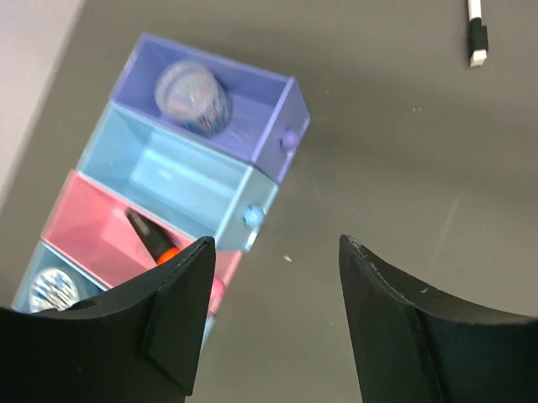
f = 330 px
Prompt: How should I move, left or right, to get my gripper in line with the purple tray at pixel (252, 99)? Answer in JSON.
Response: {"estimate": "left"}

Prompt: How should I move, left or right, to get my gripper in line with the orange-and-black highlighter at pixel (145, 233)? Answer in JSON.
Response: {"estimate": "left"}

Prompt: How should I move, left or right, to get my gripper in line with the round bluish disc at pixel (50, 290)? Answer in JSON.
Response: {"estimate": "left"}

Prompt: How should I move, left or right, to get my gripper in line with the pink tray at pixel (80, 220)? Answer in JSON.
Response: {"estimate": "left"}

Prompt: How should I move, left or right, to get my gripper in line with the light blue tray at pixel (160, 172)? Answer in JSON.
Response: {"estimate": "left"}

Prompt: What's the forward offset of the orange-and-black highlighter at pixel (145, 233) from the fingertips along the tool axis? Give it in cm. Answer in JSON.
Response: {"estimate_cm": 11.3}

